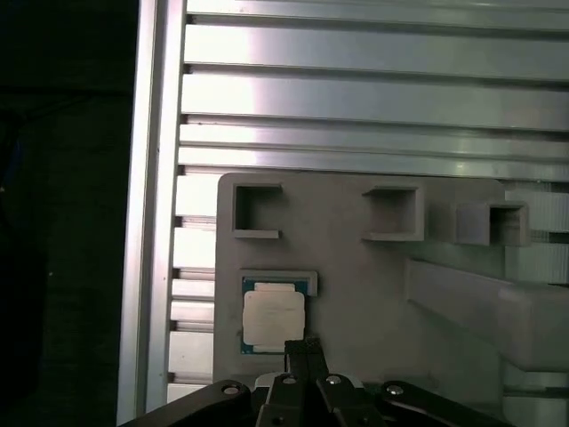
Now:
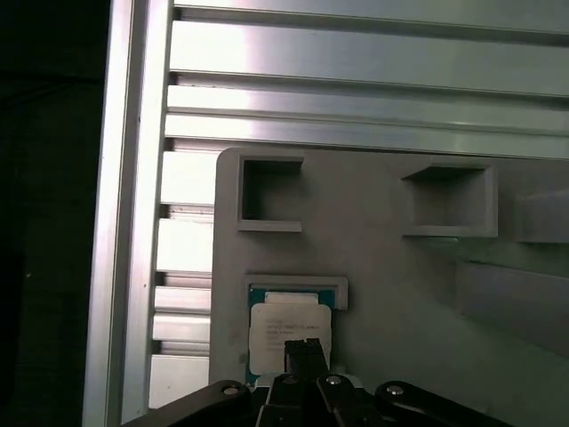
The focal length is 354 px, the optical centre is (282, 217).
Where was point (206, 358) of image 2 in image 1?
[211, 334]
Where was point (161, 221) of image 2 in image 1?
[176, 229]
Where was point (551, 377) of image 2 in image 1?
[479, 349]
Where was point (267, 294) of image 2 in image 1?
[256, 284]
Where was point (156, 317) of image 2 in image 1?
[173, 302]
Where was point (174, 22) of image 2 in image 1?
[184, 75]
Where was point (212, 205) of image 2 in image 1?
[214, 217]
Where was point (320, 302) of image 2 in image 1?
[296, 290]
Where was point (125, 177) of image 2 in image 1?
[148, 196]
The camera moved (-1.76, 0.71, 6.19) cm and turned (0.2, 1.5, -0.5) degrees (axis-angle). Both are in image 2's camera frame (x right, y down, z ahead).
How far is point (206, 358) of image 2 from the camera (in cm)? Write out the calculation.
Match in image 1: (211, 334)
Lens distortion: small
Corrected for the turn = (211, 334) rotated by (-0.2, -1.5, 0.5) degrees = (200, 335)
Shift in y = 335 − 358 = -23 px
Pixels from centre = 335 − 217 = 118 px
Depth = (focal length × move down − pixels from centre × move ahead) / shift = (354 × 0.71 − 118 × 6.19) / (-23) = (251.34 − 730.42) / (-23) = -479.08 / (-23) = 20.8 cm
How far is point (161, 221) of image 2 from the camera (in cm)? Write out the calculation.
Match in image 1: (176, 229)
Lens distortion: small
Corrected for the turn = (176, 229) rotated by (-0.2, -1.5, 0.5) degrees = (166, 229)
Shift in y = 229 − 221 = 8 px, too small to triangulate
Depth ≈ 20.9 cm
